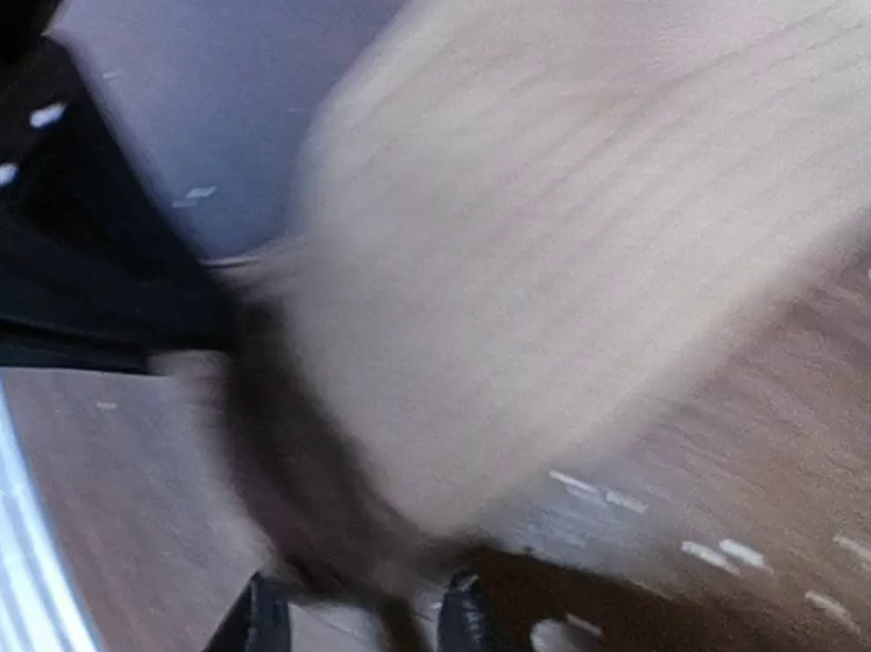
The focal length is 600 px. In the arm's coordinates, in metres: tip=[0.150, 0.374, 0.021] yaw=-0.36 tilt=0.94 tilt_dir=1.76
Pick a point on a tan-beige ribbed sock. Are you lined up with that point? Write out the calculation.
Tan-beige ribbed sock: pixel (629, 124)
Spot straight below the gripper: (407, 587)
Gap right in the picture ≈ 0.053 m
Gap up in the picture ≈ 0.080 m
Picture right, in the arm's axes = (cos(yaw), sin(yaw)) = (cos(-0.36), sin(-0.36)) = (0.936, -0.352)
Picture up, in the arm's axes = (-sin(yaw), cos(yaw)) = (0.352, 0.936)
Move = gap right × picture right + gap up × picture up = 0.053 × (0.936, -0.352) + 0.080 × (0.352, 0.936) = (0.078, 0.056) m
Target = tip + move = (0.150, 0.374) + (0.078, 0.056) = (0.228, 0.430) m
Distance to move = √(0.078² + 0.056²) = 0.096 m
Lined up (within 0.02 m)? 0.096 ≥ 0.02, so no
